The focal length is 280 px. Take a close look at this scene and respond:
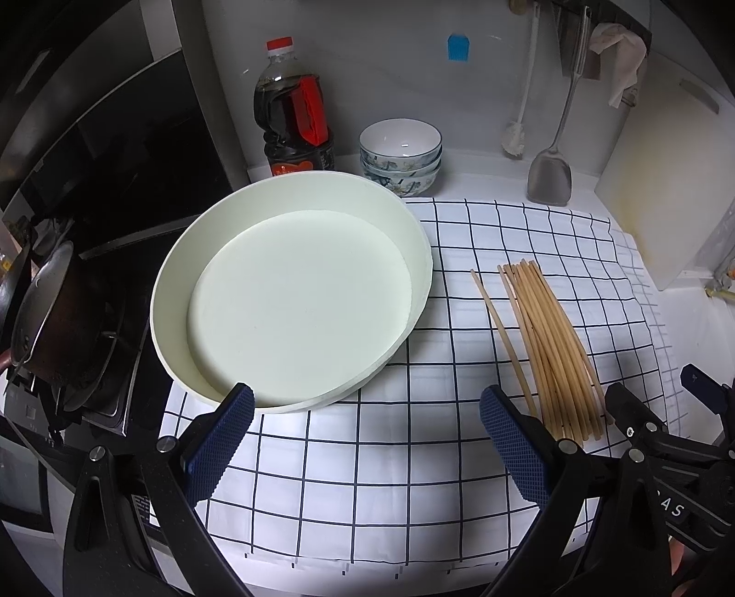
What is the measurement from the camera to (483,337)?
11.20 inches

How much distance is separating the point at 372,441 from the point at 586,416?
23.4 cm

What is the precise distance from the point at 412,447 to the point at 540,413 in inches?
5.40

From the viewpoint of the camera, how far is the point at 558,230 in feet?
1.161

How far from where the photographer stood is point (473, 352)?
0.907 feet

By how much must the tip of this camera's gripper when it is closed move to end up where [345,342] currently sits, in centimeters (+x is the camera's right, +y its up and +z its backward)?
(-2.1, 0.2, -13.2)

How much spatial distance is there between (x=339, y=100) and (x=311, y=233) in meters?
0.227

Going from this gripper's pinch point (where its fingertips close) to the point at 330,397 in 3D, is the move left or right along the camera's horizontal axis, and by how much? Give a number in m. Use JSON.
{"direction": "left", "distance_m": 0.024}

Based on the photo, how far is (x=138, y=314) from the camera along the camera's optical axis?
1.051 ft

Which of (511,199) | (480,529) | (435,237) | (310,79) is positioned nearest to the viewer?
(480,529)

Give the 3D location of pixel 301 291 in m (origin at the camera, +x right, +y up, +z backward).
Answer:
(-0.071, 0.017, -0.296)

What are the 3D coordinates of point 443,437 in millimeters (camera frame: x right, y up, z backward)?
(70, -119, -232)

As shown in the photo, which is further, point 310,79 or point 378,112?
point 378,112

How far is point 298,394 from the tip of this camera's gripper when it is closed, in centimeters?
12.9

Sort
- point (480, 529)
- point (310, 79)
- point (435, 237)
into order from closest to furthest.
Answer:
point (480, 529) < point (310, 79) < point (435, 237)

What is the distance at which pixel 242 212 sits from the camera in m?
0.334

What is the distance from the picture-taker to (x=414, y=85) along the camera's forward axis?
326mm

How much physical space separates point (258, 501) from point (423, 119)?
0.546 meters

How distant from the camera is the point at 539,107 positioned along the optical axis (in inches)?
12.57

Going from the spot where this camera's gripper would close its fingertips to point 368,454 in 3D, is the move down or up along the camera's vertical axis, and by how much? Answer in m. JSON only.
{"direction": "down", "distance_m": 0.096}

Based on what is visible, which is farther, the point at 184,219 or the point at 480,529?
the point at 184,219

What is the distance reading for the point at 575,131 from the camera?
13.49 inches

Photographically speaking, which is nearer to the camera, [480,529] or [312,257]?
[480,529]

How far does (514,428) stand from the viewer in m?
0.078

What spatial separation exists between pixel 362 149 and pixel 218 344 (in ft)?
0.991

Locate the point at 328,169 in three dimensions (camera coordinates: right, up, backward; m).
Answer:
(-0.056, 0.194, -0.362)

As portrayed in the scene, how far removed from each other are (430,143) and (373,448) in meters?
0.374
